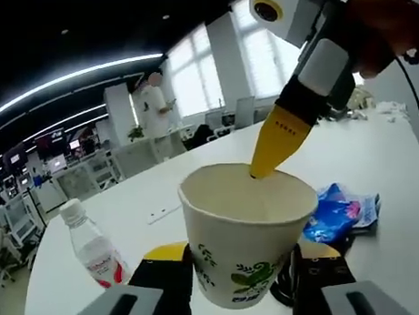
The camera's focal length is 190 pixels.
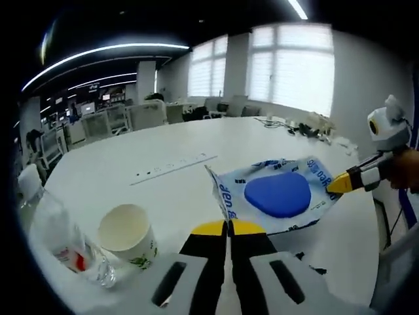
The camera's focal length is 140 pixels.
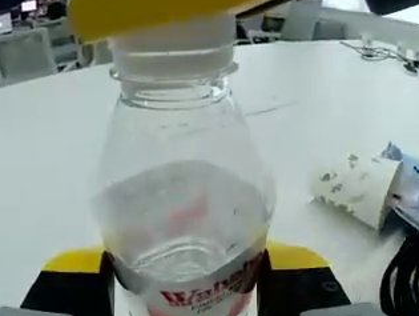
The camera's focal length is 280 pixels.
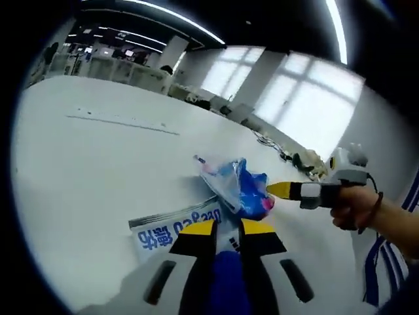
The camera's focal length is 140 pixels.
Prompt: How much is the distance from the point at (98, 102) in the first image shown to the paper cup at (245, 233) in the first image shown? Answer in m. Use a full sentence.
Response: In the real scene, the point at (98, 102) in the first image shown and the paper cup at (245, 233) in the first image shown are separated by 6.67m, point to point.

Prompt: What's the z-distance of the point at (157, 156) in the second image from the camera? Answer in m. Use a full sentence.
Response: The point at (157, 156) in the second image has a depth from the camera of 0.45m.

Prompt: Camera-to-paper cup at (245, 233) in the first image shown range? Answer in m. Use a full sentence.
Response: Looking through the camera, the paper cup at (245, 233) in the first image shown is about 0.07m away.

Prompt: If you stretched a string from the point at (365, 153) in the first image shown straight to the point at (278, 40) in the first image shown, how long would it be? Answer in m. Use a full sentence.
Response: The actual distance between the point at (365, 153) in the first image shown and the point at (278, 40) in the first image shown is close to 2.42m.

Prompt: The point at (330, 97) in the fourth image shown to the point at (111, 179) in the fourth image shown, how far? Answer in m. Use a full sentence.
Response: The Euclidean distance from the point at (330, 97) in the fourth image shown to the point at (111, 179) in the fourth image shown measures 2.60m.

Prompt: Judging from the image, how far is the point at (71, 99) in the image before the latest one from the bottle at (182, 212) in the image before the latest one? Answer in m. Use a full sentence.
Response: As the crow flies, the point at (71, 99) in the image before the latest one to the bottle at (182, 212) in the image before the latest one is 0.59m.

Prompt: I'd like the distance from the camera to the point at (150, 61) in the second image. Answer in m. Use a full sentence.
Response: From where the picture was taken, the point at (150, 61) in the second image is about 3.95m away.

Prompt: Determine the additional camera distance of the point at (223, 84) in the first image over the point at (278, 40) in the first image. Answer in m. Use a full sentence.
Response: The distance from the camera to the point at (223, 84) in the first image exceeds that to the point at (278, 40) in the first image by 1.13m.

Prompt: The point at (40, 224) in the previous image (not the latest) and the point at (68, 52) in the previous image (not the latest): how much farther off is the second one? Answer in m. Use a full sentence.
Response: The depth of the point at (68, 52) in the previous image (not the latest) minus the depth of the point at (40, 224) in the previous image (not the latest) comes out to 2.28m.

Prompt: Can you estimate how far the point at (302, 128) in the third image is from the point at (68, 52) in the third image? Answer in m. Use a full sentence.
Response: The direct distance between the point at (68, 52) in the third image and the point at (302, 128) in the third image works out to 2.84m.

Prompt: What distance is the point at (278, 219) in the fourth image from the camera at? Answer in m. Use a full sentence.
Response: The z-distance from the camera to the point at (278, 219) in the fourth image is 0.22m.

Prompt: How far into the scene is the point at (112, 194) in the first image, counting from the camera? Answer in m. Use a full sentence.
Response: Looking through the camera, the point at (112, 194) in the first image is about 0.80m away.

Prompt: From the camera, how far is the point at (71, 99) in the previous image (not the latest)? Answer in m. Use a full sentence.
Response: The z-distance from the camera to the point at (71, 99) in the previous image (not the latest) is 0.56m.

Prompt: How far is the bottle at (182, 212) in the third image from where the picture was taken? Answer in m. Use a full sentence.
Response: The estimated depth of the bottle at (182, 212) in the third image from the camera is 0.07m.

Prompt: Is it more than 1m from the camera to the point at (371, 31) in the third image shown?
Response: yes

